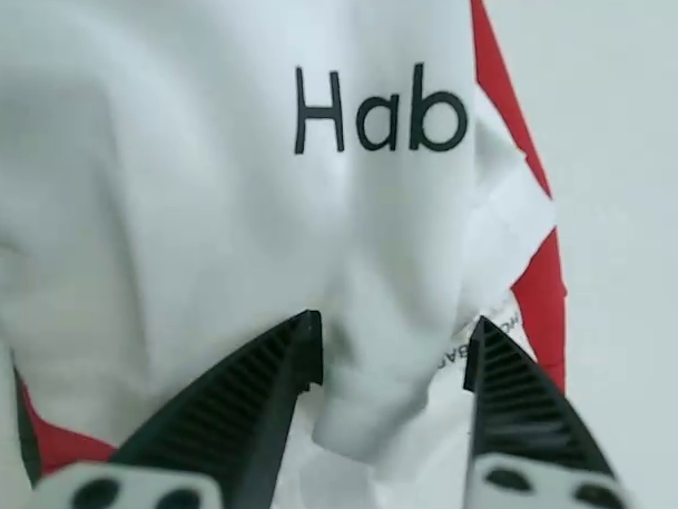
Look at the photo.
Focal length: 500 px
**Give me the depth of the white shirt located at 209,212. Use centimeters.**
About 12.5 centimeters

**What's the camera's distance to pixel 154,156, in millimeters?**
About 118 millimeters

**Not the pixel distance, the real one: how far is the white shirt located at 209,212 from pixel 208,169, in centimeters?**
About 1.0 centimeters

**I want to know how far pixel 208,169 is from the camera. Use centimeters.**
About 12.3 centimeters

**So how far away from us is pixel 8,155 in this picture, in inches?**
About 4.7 inches

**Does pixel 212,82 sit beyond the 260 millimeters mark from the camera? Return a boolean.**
False

